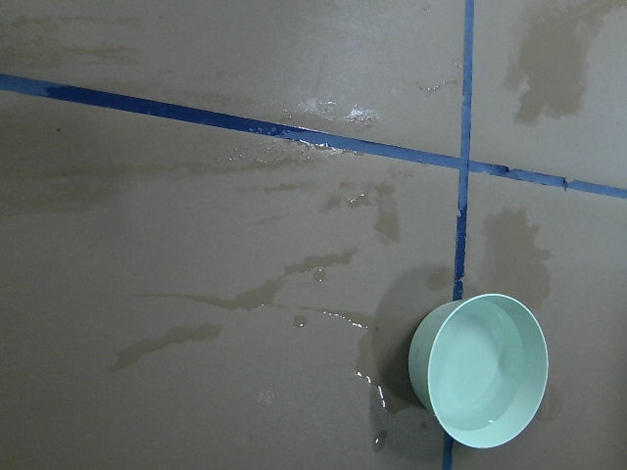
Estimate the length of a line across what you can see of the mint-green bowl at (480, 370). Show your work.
True size ≈ 12.0 cm
Edge pixels: (412, 388), (548, 357)
Apparent size = √((548 − 412)² + (388 − 357)²) = 139 px
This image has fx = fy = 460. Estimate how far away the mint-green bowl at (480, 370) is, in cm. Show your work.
Distance = focal length × true size ÷ apparent size = 460 × 12.0 ÷ 139 = 39.7 cm
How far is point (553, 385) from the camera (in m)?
0.44
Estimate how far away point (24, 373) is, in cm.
27.7
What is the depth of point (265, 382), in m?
0.33
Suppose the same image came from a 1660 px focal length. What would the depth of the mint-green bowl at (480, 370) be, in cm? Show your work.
Distance = focal length × true size ÷ apparent size = 1660 × 12.0 ÷ 139 = 143.3 cm
